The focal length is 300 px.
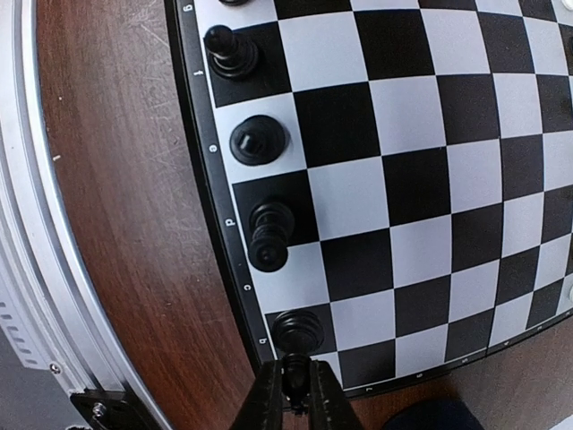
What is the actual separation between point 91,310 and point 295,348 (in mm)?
140

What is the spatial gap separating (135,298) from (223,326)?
54 millimetres

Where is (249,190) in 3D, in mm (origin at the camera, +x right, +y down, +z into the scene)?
(-17, -9, 123)

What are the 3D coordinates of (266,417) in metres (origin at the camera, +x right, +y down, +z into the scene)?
(-0.006, 0.049, 0.061)

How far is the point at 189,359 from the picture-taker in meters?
0.17

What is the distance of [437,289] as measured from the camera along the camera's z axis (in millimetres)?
138

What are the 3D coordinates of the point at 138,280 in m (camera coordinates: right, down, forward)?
(-0.085, 0.038, 0.152)

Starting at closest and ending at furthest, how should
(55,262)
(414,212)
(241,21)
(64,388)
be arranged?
1. (241,21)
2. (414,212)
3. (55,262)
4. (64,388)

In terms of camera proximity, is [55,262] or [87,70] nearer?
[87,70]

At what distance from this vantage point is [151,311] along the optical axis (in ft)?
0.52

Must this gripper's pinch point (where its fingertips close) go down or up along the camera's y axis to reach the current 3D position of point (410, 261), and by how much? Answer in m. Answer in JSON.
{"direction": "up", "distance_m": 0.032}

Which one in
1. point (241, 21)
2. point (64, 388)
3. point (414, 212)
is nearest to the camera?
point (241, 21)

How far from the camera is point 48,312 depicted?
15.7cm

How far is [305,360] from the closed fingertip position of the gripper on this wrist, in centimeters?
0.9

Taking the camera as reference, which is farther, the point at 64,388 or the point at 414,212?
the point at 64,388

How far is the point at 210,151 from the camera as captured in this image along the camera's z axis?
11.9cm

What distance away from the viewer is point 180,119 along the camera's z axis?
0.431 ft

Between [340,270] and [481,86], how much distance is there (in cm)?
10.9

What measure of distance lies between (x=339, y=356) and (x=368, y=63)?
0.14m

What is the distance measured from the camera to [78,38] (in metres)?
0.12

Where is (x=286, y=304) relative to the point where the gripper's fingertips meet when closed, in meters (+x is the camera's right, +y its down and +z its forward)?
(-0.004, -0.012, 0.045)

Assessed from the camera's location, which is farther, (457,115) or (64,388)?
(64,388)

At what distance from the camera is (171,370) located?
6.64 inches

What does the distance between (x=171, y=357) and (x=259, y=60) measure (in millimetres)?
173

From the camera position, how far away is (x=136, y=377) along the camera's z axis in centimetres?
17.1

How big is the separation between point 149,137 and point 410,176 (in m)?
0.12

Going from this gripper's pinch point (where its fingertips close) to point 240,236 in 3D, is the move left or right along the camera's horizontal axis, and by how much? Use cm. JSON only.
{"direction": "left", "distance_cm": 2.3}
